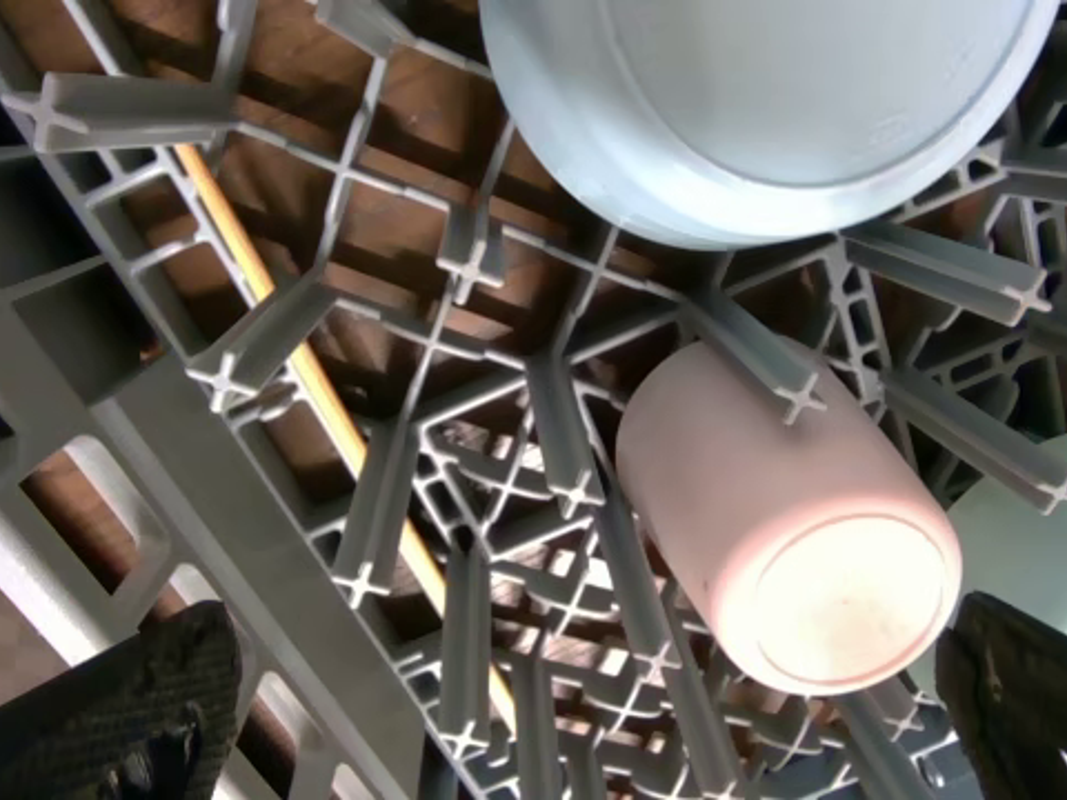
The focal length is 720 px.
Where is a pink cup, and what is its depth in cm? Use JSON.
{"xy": [796, 536], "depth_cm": 14.9}
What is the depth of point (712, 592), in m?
0.159
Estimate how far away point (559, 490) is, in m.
0.156
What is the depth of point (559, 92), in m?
0.134
